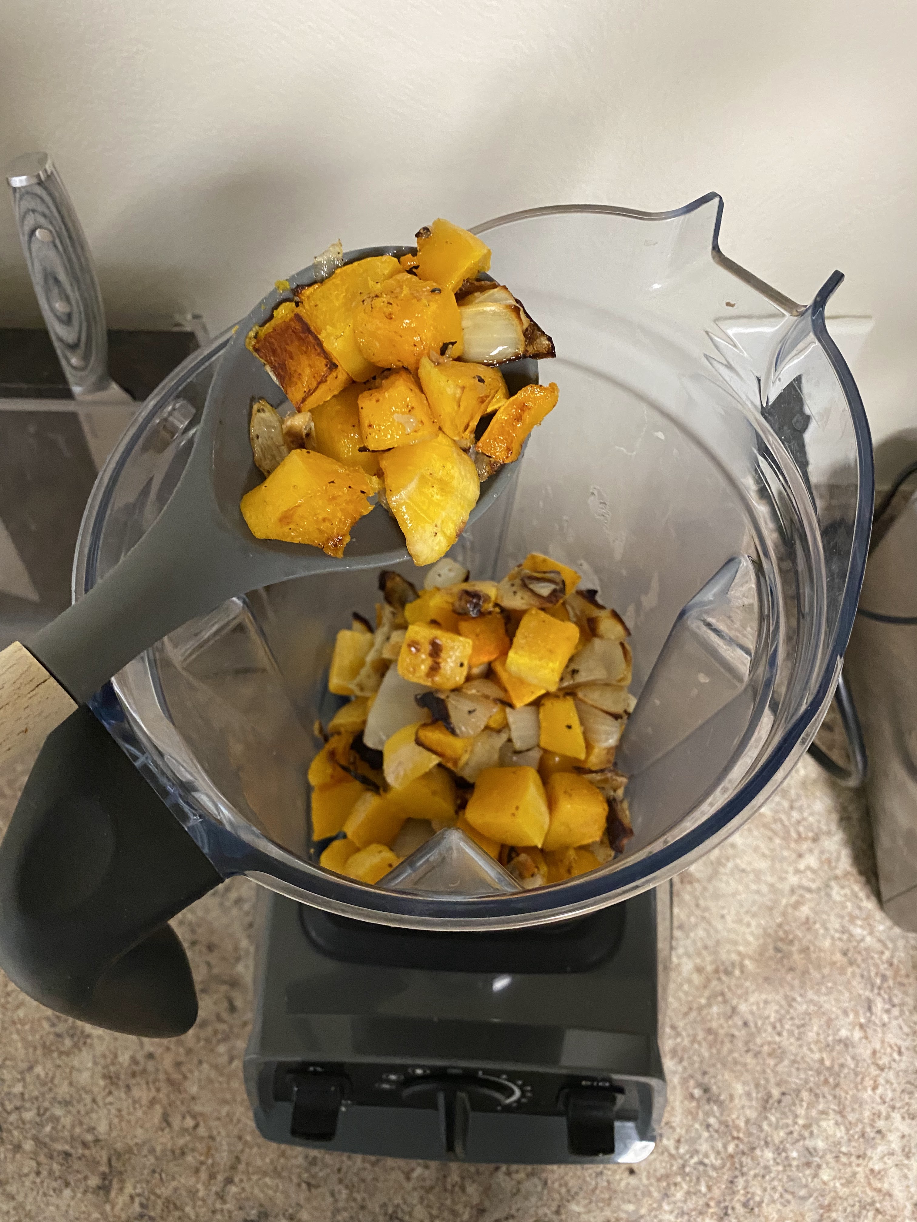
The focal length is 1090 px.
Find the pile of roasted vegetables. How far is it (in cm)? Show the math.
Pixel: (390, 396)
Edges: (290, 540), (488, 249)
Span in the image = √((488 − 290)² + (540 − 249)²) = 352 px
Real span ≈ 9.6 cm
Distance = focal length × real span / span in the image = 1090 × 9.6 / 352 = 29.7 cm
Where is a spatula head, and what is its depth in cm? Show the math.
Pixel: (245, 472)
Edges: (215, 379), (408, 557)
Span in the image = √((408 − 215)² + (557 − 379)²) = 263 px
Real span ≈ 7.6 cm
Distance = focal length × real span / span in the image = 1090 × 7.6 / 263 = 31.5 cm
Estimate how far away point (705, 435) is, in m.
0.376
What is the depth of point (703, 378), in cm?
36.8
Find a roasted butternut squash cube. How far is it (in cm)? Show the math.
Pixel: (308, 501)
Edges: (242, 511), (372, 494)
Span in the image = √((372 − 242)² + (511 − 494)²) = 131 px
Real span ≈ 3.5 cm
Distance = focal length × real span / span in the image = 1090 × 3.5 / 131 = 29.1 cm
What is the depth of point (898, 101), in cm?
36.1
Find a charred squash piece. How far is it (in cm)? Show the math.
Pixel: (341, 307)
Edges: (333, 358), (360, 259)
Span in the image = √((360 − 333)² + (358 − 259)²) = 103 px
Real span ≈ 2.8 cm
Distance = focal length × real span / span in the image = 1090 × 2.8 / 103 = 29.6 cm
